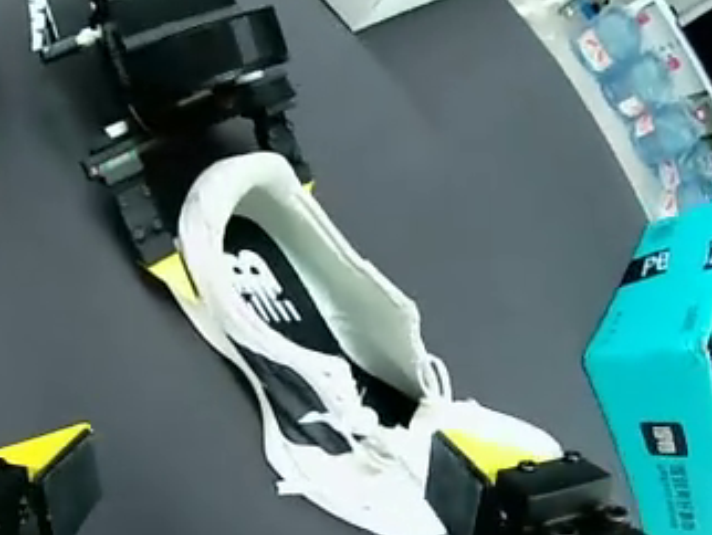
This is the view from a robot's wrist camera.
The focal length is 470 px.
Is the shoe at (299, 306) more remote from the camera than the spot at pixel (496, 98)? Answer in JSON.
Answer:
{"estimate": false}
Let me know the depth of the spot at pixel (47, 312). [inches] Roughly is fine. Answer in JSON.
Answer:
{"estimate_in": 10}
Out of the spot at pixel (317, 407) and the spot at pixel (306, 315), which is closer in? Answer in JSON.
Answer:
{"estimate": "spot at pixel (317, 407)"}
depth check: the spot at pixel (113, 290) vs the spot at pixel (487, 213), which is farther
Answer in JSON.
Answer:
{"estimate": "spot at pixel (487, 213)"}
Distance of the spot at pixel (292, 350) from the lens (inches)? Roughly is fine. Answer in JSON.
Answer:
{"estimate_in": 9}
